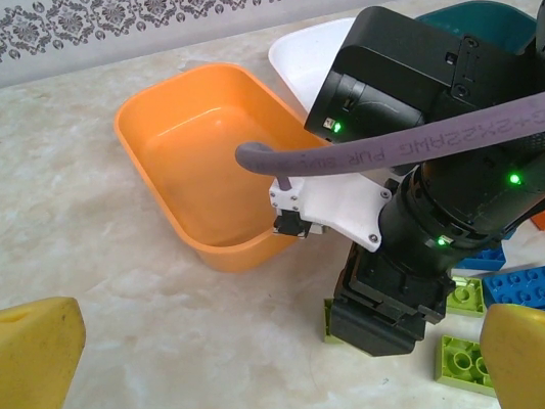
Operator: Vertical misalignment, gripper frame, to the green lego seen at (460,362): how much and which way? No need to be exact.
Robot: Looks like 190 mm down.
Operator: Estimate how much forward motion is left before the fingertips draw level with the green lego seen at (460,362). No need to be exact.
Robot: Around 142 mm to go.
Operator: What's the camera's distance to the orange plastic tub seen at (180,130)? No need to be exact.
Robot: 494 mm.
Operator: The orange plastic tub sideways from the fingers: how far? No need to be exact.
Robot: It comes to 125 mm left.
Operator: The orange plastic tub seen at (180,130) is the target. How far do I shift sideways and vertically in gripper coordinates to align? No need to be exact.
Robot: Shift 125 mm left and 96 mm down.
